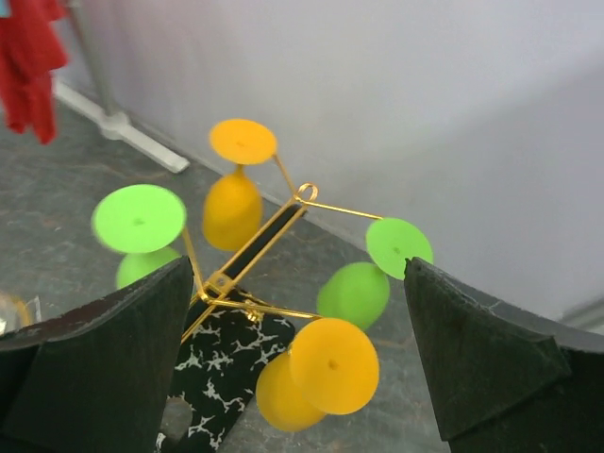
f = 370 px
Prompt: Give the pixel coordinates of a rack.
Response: (228, 371)

